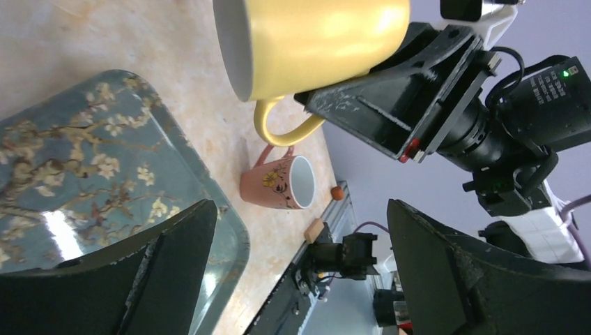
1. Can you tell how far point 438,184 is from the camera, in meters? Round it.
Point 438,184 sits about 0.83 m away.
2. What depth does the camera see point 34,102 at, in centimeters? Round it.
25 cm.
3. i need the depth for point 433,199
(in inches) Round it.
Roughly 33 in.
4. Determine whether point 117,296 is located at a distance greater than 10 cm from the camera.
Nope
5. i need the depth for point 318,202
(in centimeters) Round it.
I'd say 75 cm.
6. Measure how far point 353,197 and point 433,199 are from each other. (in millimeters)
I'd say 230 mm.
